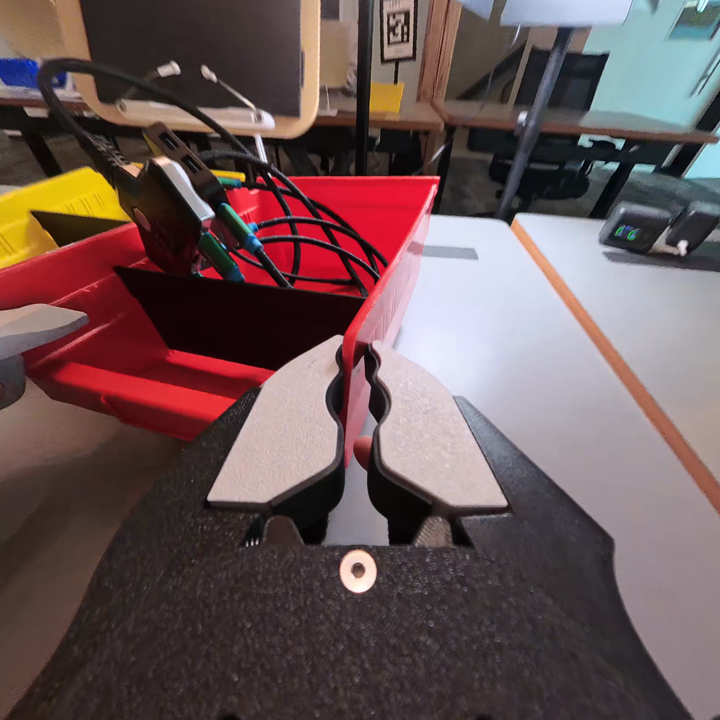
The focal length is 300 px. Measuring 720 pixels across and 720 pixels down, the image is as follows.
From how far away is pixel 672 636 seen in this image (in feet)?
0.58

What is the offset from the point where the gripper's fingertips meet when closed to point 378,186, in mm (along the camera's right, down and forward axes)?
(20, -173, 171)

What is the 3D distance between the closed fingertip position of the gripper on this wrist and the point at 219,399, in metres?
0.08

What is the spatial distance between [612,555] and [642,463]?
0.321 ft

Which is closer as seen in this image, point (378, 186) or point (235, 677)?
point (235, 677)

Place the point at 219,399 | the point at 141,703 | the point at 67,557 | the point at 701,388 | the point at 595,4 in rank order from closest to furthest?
1. the point at 141,703
2. the point at 219,399
3. the point at 67,557
4. the point at 701,388
5. the point at 595,4

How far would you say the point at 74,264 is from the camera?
0.20 meters

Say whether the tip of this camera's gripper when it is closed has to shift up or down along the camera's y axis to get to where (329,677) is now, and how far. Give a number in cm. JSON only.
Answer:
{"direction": "down", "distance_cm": 4.9}

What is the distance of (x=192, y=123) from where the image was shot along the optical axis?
16.83 inches

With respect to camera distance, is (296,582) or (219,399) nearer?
(296,582)

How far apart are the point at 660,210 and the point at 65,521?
0.81 m

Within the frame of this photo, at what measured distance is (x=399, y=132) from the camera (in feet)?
4.71

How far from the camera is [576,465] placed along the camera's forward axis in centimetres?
24.9

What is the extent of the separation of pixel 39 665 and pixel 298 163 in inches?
95.88

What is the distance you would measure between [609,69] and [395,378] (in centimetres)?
527.1

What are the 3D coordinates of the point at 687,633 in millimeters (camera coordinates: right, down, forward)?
(193, 161, 177)

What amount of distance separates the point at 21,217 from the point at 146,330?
27.3 cm

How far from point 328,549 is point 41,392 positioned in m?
0.36

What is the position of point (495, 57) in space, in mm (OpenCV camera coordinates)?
(1651, -3683, 3679)

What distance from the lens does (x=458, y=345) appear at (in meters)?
0.35

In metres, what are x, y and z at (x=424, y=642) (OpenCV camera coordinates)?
(0.009, 0.040, 0.042)

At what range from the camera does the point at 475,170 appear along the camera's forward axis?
11.609 feet

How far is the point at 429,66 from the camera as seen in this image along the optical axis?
1.99 m

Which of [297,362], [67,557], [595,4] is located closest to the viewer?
[297,362]

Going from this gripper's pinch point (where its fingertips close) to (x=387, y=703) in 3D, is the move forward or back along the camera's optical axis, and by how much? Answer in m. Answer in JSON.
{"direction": "back", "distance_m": 0.107}

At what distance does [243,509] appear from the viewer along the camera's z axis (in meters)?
0.06
